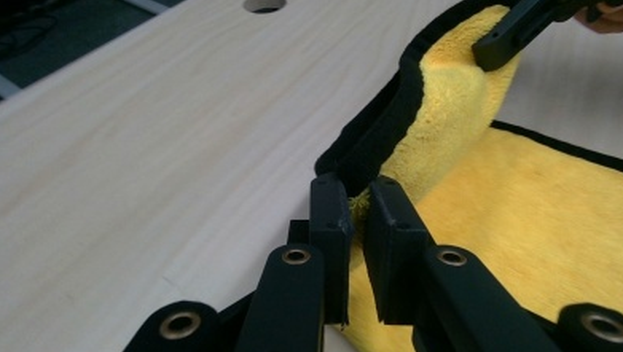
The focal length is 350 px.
From where this photo was taken, how far away is the point at (480, 271)?
=> 6.5 cm
How far is the point at (273, 46) from where the picture was taken?
=> 34.2 cm
By what amount is the point at (281, 94) deeper than the yellow towel at (540, 219)?
=> 9.0 cm
